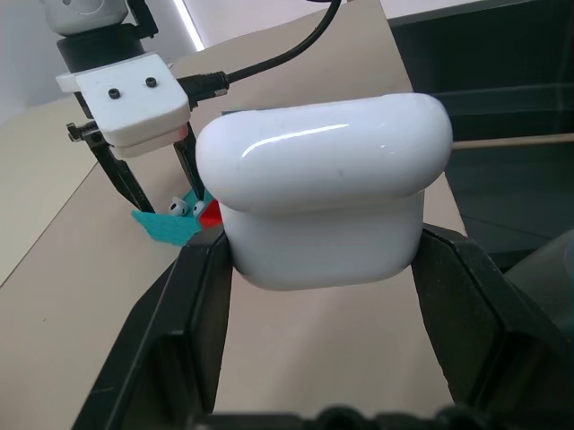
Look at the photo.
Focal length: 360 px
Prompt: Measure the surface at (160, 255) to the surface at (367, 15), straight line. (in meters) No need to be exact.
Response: Just about 0.47 m.

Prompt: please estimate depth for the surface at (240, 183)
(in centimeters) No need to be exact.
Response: Estimated at 7 cm.

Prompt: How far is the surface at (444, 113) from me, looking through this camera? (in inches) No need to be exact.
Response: That's 3 in.

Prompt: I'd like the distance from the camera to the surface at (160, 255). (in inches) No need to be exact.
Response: Roughly 11 in from the viewpoint.

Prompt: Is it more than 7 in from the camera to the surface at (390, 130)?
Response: no

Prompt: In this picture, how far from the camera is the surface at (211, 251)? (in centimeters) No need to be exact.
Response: About 8 cm.

